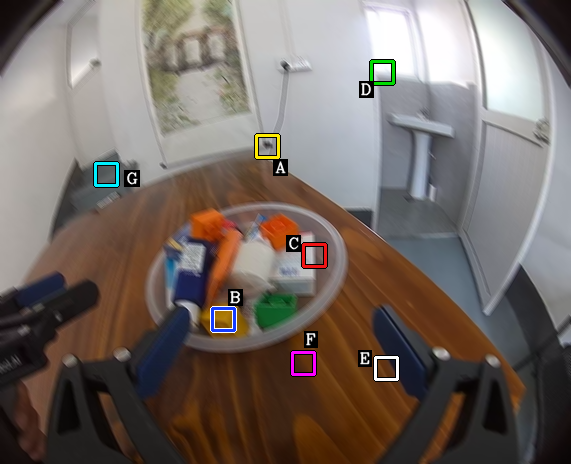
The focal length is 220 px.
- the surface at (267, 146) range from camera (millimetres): 1188
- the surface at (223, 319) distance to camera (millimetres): 161
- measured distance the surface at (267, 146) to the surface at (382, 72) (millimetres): 1428
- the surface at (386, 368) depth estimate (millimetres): 145
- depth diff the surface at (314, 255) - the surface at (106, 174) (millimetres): -1190
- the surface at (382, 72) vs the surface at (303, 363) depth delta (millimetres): 1228
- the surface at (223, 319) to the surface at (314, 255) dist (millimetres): 128
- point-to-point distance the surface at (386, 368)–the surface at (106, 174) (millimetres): 2217
